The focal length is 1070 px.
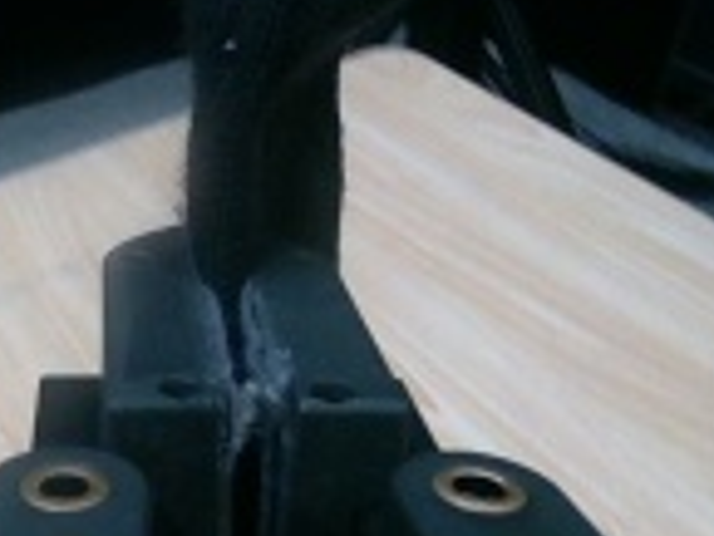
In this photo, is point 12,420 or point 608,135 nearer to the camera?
point 12,420

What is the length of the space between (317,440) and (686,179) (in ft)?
5.388

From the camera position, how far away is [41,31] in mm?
864

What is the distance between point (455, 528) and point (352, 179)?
1.594ft

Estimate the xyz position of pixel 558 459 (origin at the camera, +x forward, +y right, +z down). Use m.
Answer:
(0.423, 0.071, 0.071)

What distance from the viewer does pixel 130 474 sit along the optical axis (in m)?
0.072

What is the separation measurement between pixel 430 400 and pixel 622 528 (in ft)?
0.268

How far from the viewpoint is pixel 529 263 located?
513 mm

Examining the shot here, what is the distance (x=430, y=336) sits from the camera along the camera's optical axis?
0.468m

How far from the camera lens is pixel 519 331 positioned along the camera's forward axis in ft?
1.563

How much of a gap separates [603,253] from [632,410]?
10.0cm

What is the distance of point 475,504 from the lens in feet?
0.242

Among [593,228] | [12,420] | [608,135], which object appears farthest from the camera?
[608,135]

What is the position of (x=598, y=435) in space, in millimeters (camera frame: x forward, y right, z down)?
(435, 87, 63)

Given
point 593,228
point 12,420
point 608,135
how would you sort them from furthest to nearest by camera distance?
point 608,135 > point 593,228 > point 12,420

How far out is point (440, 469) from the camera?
0.077 metres

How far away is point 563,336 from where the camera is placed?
478 millimetres

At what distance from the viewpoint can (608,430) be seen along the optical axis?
439mm

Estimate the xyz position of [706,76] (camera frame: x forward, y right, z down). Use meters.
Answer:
(1.567, 0.447, -0.255)

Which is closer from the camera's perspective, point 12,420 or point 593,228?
point 12,420

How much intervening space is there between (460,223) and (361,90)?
0.415 ft

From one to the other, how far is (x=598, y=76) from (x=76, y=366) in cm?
131.3
